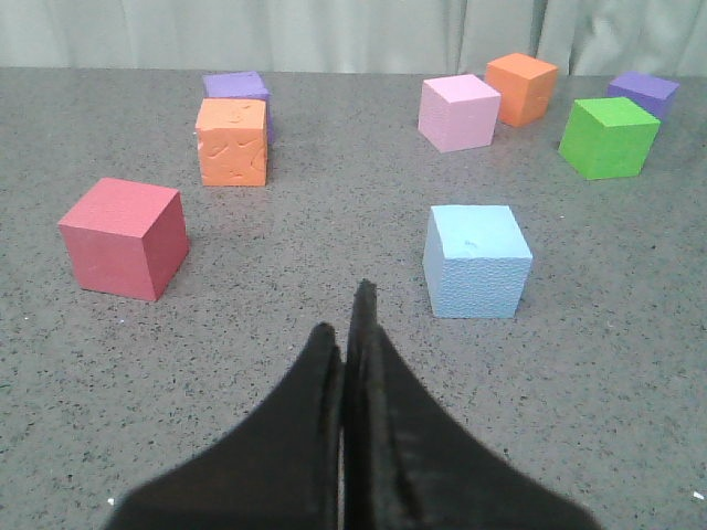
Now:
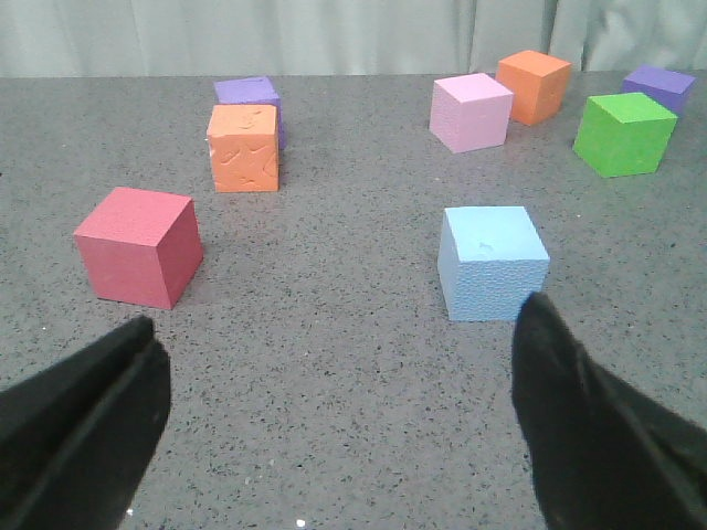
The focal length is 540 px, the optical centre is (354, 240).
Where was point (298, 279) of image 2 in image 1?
[284, 274]
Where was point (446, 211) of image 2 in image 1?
[433, 209]
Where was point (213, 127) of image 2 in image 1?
[202, 120]
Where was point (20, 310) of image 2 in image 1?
[2, 299]
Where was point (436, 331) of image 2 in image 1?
[420, 327]
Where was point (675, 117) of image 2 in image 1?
[658, 122]
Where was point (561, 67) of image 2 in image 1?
[549, 71]
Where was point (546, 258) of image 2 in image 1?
[529, 257]
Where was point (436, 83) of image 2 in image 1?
[426, 83]
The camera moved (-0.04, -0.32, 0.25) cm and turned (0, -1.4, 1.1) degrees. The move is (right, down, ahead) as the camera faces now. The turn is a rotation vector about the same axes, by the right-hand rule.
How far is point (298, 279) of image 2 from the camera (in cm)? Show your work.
In image 1: (284, 274)
Lens distortion: small
With the camera's turn undone = (284, 274) rotated by (0, 1.4, -1.1) degrees = (298, 275)
Shift in y = 275 - 279 = -4 px, too small to triangulate
Depth ≈ 42.4 cm
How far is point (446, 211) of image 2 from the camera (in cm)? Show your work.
In image 1: (433, 209)
Lens distortion: small
With the camera's turn undone = (433, 209) rotated by (0, 1.4, -1.1) degrees = (446, 207)
Shift in y = 207 - 211 = -4 px, too small to triangulate
Depth ≈ 39.9 cm
